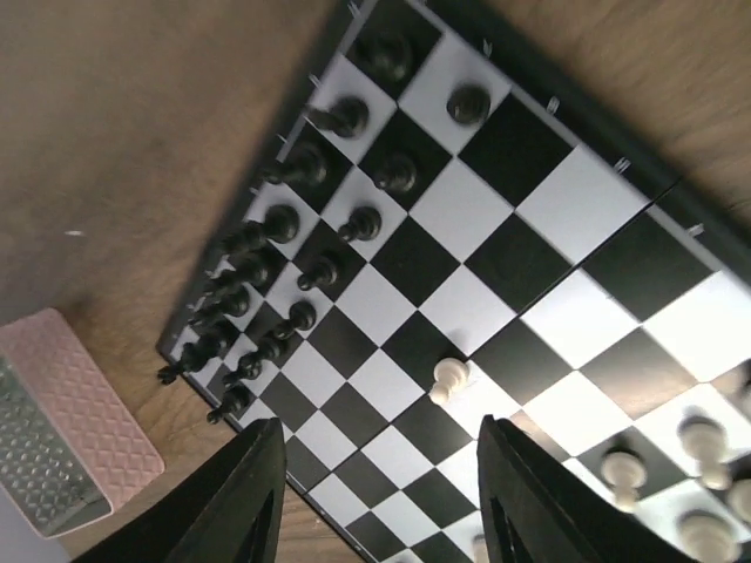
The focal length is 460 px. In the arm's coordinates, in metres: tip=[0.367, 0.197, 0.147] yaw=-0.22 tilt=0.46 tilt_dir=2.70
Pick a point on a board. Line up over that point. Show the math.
Board: at (548, 257)
Spot straight below the gripper: (499, 281)
Offset right in the picture ≈ 0.018 m
Offset up in the picture ≈ 0.012 m
Picture right, in the arm's axes = (cos(yaw), sin(yaw)) = (cos(-0.22), sin(-0.22)) = (0.976, -0.218)
Picture up, in the arm's axes = (-sin(yaw), cos(yaw)) = (0.218, 0.976)
Move = offset right · picture right + offset up · picture up = 0.018 · (0.976, -0.218) + 0.012 · (0.218, 0.976) = (0.020, 0.008) m
Target = tip + move = (0.367, 0.197) + (0.020, 0.008) = (0.387, 0.205) m
Length of the move = √(0.020² + 0.008²) = 0.022 m
Lined up already (within 0.02 m)? 0.022 ≥ 0.02, so no
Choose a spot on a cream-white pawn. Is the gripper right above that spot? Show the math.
Cream-white pawn: at (452, 372)
Spot straight below the gripper: (499, 281)
Offset right in the picture ≈ -0.017 m
Offset up in the picture ≈ -0.046 m
Picture right, in the arm's axes = (cos(yaw), sin(yaw)) = (cos(-0.22), sin(-0.22)) = (0.976, -0.218)
Picture up, in the arm's axes = (-sin(yaw), cos(yaw)) = (0.218, 0.976)
Move = offset right · picture right + offset up · picture up = -0.017 · (0.976, -0.218) + (-0.046) · (0.218, 0.976) = (-0.027, -0.041) m
Target = tip + move = (0.367, 0.197) + (-0.027, -0.041) = (0.340, 0.156) m
Length of the move = √((-0.027)² + (-0.041)²) = 0.049 m
Lined up (within 0.02 m)? 0.049 ≥ 0.02, so no
